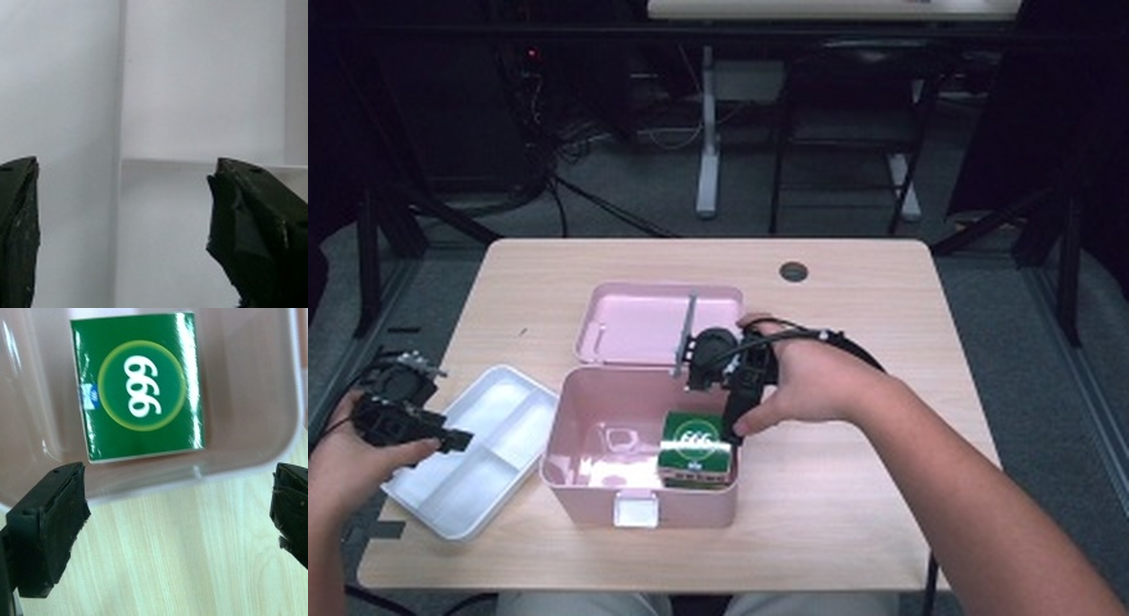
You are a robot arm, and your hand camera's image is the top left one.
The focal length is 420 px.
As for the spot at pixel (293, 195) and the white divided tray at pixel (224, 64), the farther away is the white divided tray at pixel (224, 64).
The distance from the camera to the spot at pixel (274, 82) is 0.199 m.
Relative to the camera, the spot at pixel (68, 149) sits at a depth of 0.181 m.
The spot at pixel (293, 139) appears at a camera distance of 0.189 m.
